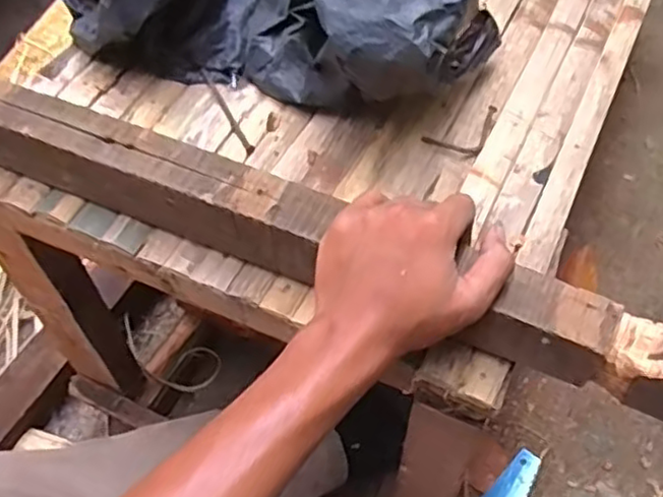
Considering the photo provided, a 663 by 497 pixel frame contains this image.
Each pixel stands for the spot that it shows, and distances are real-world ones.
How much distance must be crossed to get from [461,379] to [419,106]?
0.841ft

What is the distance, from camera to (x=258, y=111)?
58.4 centimetres

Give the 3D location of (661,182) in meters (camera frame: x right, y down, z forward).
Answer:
(0.548, -0.108, 1.101)

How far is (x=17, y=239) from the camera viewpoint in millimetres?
578

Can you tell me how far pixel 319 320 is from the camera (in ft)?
1.297

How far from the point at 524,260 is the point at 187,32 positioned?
1.087 feet

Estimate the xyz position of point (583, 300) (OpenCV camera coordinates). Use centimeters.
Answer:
(15.3, 3.2, 40.1)

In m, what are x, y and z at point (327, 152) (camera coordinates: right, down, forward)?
(-0.001, -0.077, 0.557)

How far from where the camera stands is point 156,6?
1.773 feet

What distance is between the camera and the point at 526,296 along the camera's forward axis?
40.3 cm

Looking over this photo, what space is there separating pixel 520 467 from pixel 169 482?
558 mm

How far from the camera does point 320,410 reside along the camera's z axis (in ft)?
1.194

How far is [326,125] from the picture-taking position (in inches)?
22.66

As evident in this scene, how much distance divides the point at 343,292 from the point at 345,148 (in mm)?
198

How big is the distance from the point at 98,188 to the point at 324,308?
0.654 feet

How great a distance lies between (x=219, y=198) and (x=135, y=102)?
0.195 metres

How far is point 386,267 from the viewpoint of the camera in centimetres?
38.6

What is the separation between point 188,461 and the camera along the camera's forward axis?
34.7 centimetres
